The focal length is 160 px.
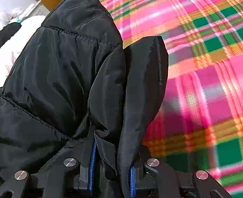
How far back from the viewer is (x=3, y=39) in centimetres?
80.9

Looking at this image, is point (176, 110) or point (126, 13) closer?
point (176, 110)

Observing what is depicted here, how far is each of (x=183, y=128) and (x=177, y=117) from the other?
0.021m

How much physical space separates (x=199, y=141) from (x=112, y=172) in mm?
173

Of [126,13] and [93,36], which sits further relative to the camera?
[126,13]

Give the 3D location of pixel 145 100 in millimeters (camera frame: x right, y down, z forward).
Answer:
(14, 1, 92)

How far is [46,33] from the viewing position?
0.114 meters

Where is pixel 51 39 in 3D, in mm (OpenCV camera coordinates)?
(-54, -46, 111)

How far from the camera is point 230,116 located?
0.192m

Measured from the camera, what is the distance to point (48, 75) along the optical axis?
0.344 feet

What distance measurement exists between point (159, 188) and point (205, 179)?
24mm

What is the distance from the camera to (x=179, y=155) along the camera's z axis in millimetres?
214

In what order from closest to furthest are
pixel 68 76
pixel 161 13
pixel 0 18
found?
pixel 68 76, pixel 161 13, pixel 0 18

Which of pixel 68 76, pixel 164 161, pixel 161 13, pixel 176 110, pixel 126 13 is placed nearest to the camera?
pixel 68 76

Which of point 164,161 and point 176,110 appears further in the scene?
point 176,110

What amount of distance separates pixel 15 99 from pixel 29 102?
0.052 ft

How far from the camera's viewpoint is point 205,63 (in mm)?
255

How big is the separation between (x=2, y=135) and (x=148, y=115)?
0.108m

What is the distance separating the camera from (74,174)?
0.074 meters

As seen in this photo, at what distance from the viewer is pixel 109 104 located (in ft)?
0.300

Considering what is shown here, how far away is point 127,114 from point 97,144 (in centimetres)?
2.4

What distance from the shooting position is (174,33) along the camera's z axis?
1.082 feet

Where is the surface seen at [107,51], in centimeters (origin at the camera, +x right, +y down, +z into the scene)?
(-0.9, -3.2, 10.6)
